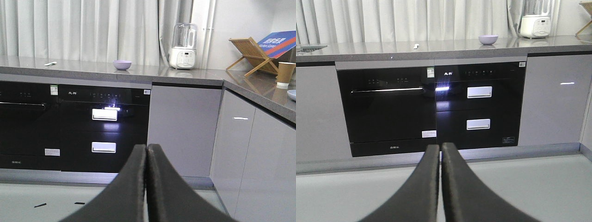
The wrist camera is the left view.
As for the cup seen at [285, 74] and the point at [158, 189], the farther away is the cup seen at [285, 74].
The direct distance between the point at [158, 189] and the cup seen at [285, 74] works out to 1.32 m.
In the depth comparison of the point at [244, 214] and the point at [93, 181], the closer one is the point at [244, 214].
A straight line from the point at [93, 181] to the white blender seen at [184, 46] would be 1.20 m long.
